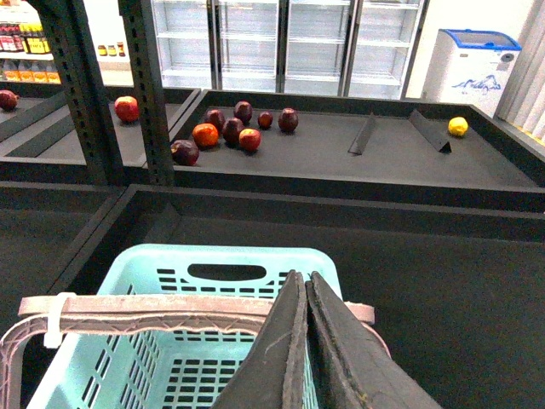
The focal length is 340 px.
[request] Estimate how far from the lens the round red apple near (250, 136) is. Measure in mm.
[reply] Approximately 1155 mm.
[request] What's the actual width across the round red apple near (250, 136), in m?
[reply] About 0.073 m, judging by the image.
